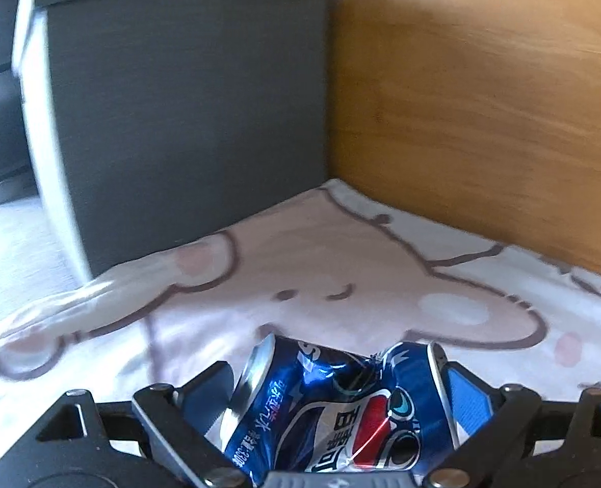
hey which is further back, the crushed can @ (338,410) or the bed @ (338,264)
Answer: the bed
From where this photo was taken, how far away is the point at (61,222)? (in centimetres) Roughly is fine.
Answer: 41cm
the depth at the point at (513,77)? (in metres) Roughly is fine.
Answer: 0.33m
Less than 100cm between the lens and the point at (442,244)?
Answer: yep
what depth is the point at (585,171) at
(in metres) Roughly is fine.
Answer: 0.30m
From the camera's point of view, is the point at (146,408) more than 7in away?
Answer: nope
